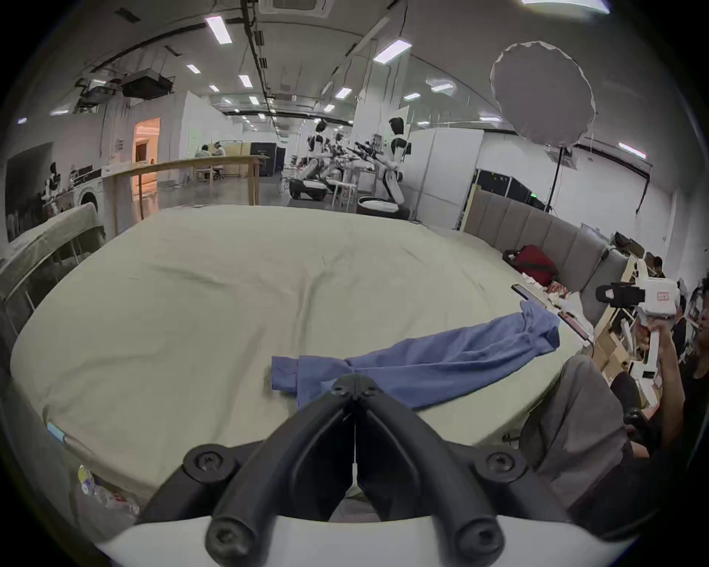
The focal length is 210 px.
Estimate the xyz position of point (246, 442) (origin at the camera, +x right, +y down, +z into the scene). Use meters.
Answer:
(-0.108, 0.158, 0.152)

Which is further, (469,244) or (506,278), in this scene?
(469,244)

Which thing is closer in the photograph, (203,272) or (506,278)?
(203,272)

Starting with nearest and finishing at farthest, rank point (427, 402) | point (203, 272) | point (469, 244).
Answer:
point (427, 402) < point (203, 272) < point (469, 244)

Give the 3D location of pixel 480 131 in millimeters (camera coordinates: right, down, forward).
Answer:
(1757, -2121, 2064)

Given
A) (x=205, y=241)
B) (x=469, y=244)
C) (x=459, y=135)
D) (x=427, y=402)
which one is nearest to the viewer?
(x=427, y=402)

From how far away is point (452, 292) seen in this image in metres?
0.527

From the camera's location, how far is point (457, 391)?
24.1 cm

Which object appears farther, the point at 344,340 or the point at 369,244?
the point at 369,244

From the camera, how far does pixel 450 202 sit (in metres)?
2.832

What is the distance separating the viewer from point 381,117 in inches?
183.78

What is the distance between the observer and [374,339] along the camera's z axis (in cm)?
32.6

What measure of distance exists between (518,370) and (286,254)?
0.594 meters

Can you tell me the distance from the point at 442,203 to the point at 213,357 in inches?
136.37

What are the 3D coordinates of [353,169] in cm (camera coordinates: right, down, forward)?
(-1.6, -219.7, 364.8)

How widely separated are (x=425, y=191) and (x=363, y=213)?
1431 mm

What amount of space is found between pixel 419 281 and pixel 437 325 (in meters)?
0.176

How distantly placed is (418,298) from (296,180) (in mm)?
3719

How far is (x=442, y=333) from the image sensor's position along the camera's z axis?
13.59 inches

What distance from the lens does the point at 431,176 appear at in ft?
10.196

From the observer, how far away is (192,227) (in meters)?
0.624

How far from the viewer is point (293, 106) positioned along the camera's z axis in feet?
19.302

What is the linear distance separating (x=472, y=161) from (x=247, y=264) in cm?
314.8
